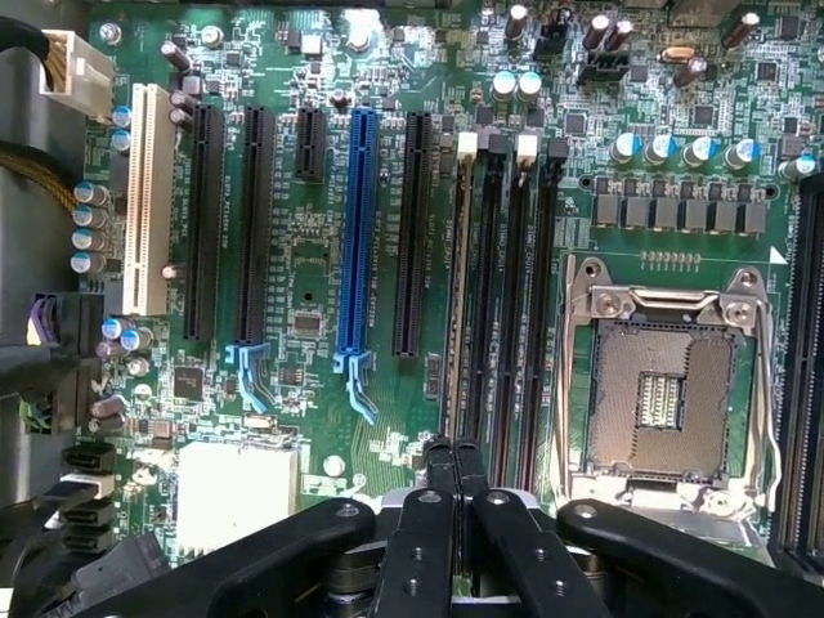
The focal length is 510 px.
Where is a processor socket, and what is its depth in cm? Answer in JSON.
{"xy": [670, 386], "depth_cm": 18.7}
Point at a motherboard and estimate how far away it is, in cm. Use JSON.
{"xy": [322, 256], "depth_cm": 19.7}
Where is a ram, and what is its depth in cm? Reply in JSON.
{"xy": [455, 309], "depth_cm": 19.1}
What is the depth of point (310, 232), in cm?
19.7
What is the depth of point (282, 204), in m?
0.197
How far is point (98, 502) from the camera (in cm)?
20.3
